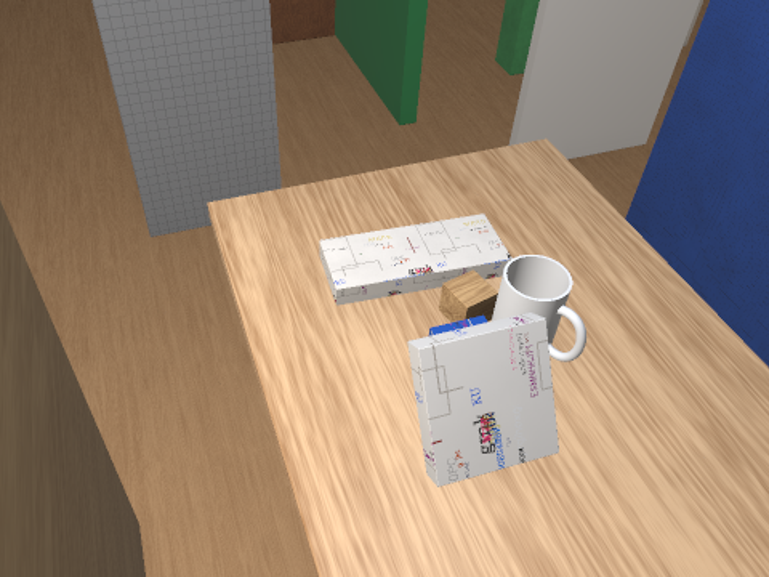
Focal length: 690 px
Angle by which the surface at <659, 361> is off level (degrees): 0
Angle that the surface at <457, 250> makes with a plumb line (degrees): 90
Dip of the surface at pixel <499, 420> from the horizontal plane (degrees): 56
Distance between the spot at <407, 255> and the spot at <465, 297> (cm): 10.5
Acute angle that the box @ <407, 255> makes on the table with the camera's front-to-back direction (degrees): 70
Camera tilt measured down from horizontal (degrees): 45
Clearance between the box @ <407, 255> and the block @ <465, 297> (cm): 2.2
